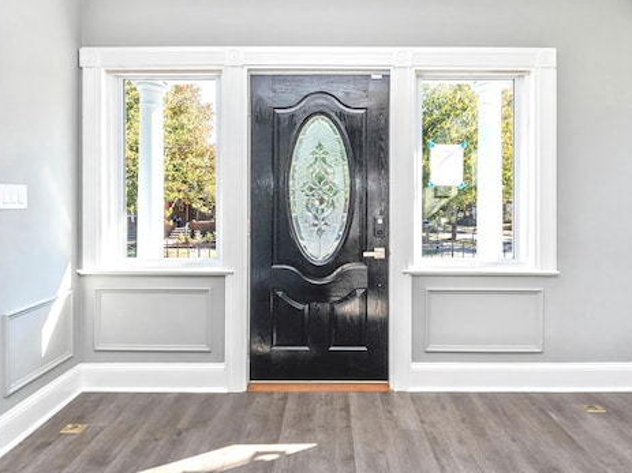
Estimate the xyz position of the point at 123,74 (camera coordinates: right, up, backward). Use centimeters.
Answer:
(-129, 109, -379)

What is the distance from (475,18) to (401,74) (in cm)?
61

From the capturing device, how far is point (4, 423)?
116 inches

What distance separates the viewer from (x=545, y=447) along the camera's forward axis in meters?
2.92

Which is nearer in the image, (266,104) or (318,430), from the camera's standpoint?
(318,430)

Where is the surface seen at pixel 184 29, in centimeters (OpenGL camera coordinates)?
(-86, 136, -367)

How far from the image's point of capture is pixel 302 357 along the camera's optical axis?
3839mm

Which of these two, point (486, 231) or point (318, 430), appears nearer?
point (318, 430)

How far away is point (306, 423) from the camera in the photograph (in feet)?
10.7

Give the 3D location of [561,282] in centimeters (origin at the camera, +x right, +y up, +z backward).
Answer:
(161, -30, -371)

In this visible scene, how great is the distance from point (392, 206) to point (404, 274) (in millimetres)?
452

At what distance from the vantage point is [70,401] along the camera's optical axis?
364cm

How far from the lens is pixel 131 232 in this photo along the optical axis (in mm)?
3931

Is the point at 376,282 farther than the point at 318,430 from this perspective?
Yes

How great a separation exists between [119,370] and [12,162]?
1.53 metres

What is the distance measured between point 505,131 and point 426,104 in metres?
0.57

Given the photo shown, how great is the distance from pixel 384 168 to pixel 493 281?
103cm

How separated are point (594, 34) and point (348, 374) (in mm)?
2757

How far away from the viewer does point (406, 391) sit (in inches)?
147

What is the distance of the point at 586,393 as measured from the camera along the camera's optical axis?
370cm

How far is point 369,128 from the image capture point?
3.73m
